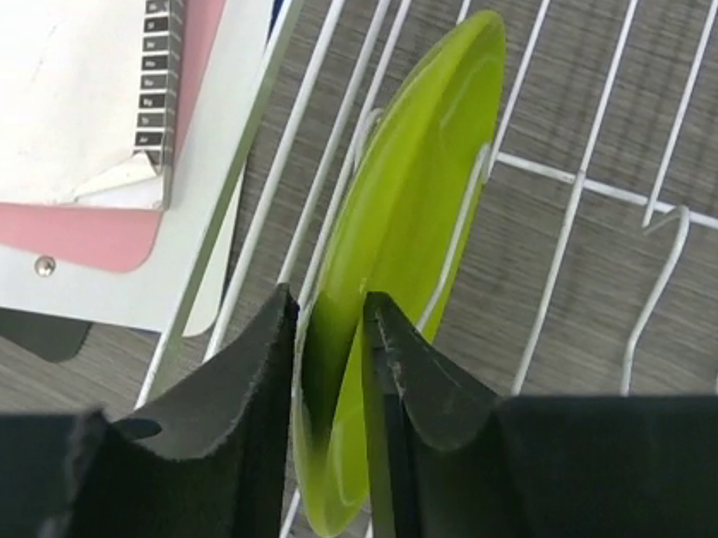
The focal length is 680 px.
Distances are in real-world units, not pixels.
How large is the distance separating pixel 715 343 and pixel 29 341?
10.84 inches

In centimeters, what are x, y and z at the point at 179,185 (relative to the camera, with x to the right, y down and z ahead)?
(-7.3, -3.4, 27.0)

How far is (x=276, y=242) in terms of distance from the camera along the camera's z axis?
0.905 ft

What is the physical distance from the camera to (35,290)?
0.265 metres

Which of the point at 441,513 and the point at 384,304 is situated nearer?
the point at 441,513

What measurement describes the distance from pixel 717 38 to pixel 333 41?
0.513ft

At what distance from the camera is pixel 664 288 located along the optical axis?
26.5 centimetres

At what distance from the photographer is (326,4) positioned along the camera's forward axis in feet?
0.916

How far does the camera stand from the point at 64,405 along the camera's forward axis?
27.9 centimetres

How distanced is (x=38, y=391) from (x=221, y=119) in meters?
0.137

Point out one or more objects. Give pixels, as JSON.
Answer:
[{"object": "lime green plate", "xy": [424, 172]}]

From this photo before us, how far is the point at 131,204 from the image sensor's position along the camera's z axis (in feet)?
0.854

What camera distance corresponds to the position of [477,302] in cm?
27.0

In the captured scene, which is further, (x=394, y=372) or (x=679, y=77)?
(x=679, y=77)

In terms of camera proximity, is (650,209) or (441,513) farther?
(650,209)

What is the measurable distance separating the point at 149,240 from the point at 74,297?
0.122 feet

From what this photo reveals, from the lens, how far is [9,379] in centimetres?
28.1

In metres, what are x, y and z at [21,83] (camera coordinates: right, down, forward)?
(-0.136, -0.075, 0.264)
